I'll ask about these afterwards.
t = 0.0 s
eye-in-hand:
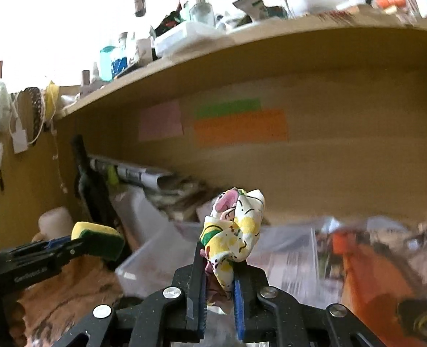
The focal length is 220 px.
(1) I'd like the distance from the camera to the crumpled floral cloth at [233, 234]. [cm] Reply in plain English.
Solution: Estimated at 9.5cm.
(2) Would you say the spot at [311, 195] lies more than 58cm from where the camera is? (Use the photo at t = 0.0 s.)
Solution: no
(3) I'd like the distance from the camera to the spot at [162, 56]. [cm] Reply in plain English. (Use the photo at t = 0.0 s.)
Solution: It's roughly 23.7cm from the lens.
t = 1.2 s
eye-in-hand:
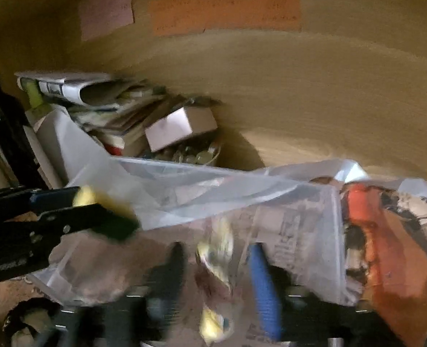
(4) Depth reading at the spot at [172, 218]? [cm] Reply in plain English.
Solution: The spot at [172, 218] sits about 25.7cm away.
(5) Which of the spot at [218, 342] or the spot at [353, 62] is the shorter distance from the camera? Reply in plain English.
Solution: The spot at [218, 342] is closer to the camera.
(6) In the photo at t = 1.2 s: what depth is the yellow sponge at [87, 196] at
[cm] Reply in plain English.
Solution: Somewhere near 15.7cm.
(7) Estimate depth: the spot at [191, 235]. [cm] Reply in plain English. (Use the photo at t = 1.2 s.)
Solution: About 23.7cm.
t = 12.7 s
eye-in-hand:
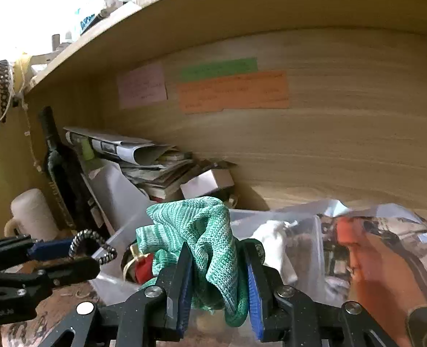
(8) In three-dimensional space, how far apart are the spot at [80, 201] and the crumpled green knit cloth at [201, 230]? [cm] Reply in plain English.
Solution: approx 32.6cm
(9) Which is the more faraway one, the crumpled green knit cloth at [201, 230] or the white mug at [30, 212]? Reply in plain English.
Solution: The white mug is the more distant one.
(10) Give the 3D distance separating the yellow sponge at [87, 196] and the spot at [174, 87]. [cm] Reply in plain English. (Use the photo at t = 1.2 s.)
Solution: Roughly 22.6cm in a straight line.
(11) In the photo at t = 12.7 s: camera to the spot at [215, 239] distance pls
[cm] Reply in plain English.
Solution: I'd estimate 10.4cm.
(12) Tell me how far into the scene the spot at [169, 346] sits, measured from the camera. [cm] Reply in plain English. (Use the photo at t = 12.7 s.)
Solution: I'd estimate 18.6cm.
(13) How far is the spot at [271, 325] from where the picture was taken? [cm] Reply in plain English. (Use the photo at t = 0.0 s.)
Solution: I'd say 5.9cm.
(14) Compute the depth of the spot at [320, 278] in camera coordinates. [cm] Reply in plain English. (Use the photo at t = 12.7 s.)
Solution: Depth: 17.1cm.
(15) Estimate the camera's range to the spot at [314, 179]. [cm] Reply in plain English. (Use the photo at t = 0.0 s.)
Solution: It's roughly 40.8cm from the lens.
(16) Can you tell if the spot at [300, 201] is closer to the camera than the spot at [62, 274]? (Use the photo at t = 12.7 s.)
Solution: no
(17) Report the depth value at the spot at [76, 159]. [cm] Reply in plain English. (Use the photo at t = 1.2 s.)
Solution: I'd say 26.8cm.
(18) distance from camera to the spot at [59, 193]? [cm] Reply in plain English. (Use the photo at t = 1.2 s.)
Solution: 17.3cm or so.
